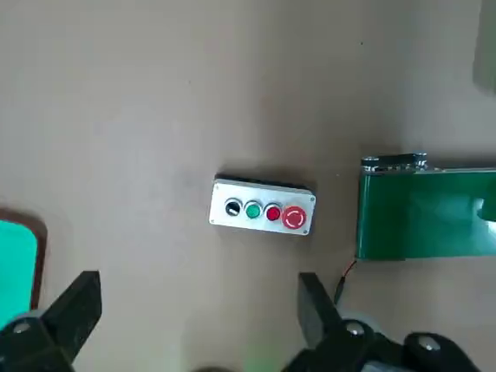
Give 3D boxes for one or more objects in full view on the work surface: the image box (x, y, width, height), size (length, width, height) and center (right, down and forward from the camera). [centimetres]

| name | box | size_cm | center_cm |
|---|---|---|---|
| silver button control box | [209, 178, 107, 58] | [17.0, 7.9, 8.8] | [2.2, 2.9, 58.7] |

